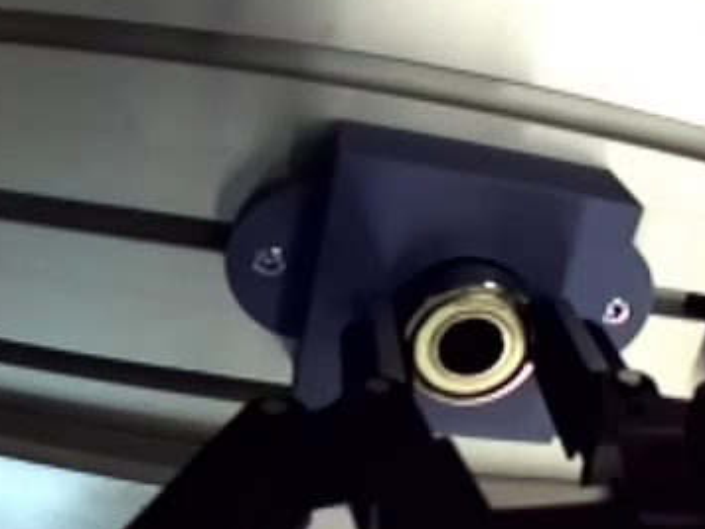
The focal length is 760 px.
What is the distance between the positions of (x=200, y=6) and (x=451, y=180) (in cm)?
7.2

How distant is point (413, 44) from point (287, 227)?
55 mm

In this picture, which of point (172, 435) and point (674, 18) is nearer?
point (674, 18)

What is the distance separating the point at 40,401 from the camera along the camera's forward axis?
22.5 cm

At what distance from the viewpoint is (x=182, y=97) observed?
0.181 meters

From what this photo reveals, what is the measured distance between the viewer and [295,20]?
0.173m

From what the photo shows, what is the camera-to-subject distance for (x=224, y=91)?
180 mm

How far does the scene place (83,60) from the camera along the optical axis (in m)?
0.175

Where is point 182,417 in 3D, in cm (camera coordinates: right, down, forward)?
(-5.3, 4.8, 22.9)

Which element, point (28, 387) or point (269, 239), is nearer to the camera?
point (269, 239)

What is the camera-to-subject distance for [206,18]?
0.171 meters

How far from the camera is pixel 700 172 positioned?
195 millimetres

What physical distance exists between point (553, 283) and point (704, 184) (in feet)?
0.193

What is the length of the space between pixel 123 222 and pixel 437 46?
3.76 inches

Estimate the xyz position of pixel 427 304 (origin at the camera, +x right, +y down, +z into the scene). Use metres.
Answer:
(0.017, 0.009, 0.172)

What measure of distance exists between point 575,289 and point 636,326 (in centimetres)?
3.6

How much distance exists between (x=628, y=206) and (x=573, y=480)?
0.118 m

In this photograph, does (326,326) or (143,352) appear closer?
(326,326)

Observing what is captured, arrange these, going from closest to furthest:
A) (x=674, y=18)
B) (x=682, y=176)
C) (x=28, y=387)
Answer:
(x=674, y=18)
(x=682, y=176)
(x=28, y=387)

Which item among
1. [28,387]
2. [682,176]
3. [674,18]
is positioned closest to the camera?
[674,18]

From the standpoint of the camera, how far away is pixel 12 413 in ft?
0.740

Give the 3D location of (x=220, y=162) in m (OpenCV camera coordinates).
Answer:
(-0.033, -0.026, 0.189)

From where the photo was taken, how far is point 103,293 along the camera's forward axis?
8.09 inches
